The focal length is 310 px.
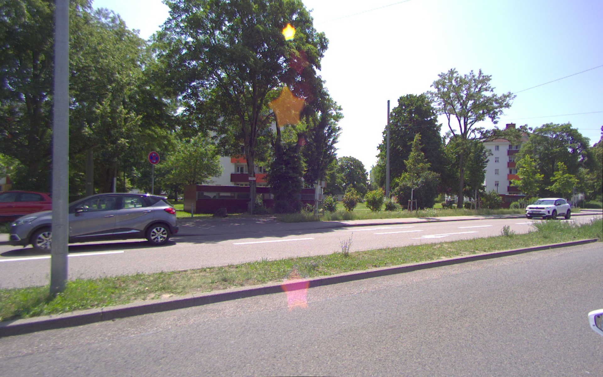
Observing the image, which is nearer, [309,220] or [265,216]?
[309,220]

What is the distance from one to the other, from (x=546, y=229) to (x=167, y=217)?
13.7 m

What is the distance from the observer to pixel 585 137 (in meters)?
48.9

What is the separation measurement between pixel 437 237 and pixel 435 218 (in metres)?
10.8

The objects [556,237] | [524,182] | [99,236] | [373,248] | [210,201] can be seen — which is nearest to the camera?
[373,248]

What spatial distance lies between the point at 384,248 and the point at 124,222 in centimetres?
728

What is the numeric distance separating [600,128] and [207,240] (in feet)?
285

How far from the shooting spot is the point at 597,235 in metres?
11.3

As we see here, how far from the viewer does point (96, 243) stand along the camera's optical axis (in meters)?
8.45

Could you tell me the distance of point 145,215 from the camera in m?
9.18

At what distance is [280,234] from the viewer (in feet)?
38.4

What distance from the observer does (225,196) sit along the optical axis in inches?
997

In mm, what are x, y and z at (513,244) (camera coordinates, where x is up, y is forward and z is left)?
(-1440, 8599, -5817)

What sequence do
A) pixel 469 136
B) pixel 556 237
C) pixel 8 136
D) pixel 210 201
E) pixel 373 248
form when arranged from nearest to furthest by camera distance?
pixel 373 248 < pixel 556 237 < pixel 8 136 < pixel 210 201 < pixel 469 136

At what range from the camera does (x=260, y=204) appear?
23.2 metres

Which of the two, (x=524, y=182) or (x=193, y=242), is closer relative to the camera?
(x=193, y=242)

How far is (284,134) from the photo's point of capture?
27251 mm

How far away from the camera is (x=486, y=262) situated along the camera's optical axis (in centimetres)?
677

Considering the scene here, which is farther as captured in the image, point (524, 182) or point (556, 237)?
point (524, 182)

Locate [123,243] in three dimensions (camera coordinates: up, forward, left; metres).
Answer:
(-1.45, 8.80, 5.12)

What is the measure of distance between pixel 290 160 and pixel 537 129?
47538 mm

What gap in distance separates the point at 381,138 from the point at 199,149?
903 inches

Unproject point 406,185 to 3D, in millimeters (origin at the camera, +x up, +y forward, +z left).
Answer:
(517, 30106, -9967)
